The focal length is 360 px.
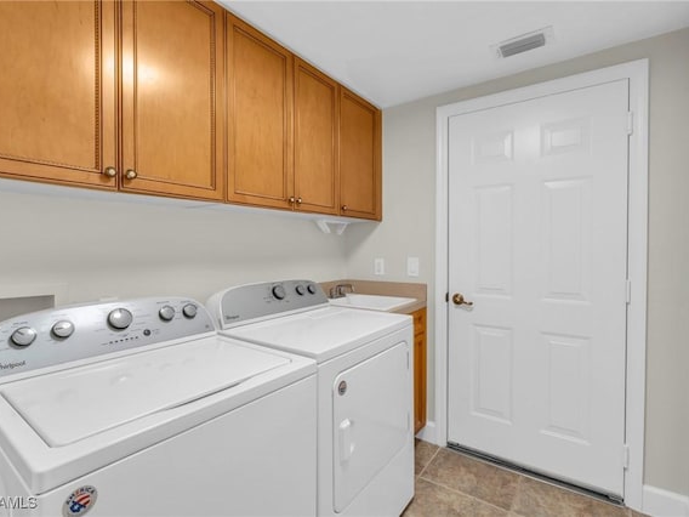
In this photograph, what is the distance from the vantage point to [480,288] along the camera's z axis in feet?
7.35

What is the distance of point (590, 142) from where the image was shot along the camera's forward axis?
1903mm

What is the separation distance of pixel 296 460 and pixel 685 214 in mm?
1992

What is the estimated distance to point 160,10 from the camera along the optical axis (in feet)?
4.10

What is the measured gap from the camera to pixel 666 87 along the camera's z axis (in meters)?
1.73

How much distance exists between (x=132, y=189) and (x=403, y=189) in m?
1.74

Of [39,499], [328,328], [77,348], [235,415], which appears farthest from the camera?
[328,328]

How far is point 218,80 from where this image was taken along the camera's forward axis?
144cm

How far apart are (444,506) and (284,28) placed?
95.4 inches

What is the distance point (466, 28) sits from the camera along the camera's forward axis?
1.67 m

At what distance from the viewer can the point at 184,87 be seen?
132cm

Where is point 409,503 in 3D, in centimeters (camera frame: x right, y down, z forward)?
(33, 123, 183)

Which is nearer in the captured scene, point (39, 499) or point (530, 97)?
point (39, 499)

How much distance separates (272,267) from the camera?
2.15 meters

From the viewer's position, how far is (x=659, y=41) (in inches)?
68.9

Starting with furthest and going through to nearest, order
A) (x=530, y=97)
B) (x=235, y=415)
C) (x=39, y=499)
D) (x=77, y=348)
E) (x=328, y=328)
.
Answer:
(x=530, y=97) > (x=328, y=328) > (x=77, y=348) > (x=235, y=415) > (x=39, y=499)

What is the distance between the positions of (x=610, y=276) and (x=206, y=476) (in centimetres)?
201

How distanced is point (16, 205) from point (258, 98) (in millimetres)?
989

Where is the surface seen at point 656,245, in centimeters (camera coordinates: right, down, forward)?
(150, -6, 176)

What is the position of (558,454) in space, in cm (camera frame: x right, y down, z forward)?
(118, 108, 202)

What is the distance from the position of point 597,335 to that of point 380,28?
188cm

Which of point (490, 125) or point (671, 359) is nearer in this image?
point (671, 359)

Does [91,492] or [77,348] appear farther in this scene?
[77,348]
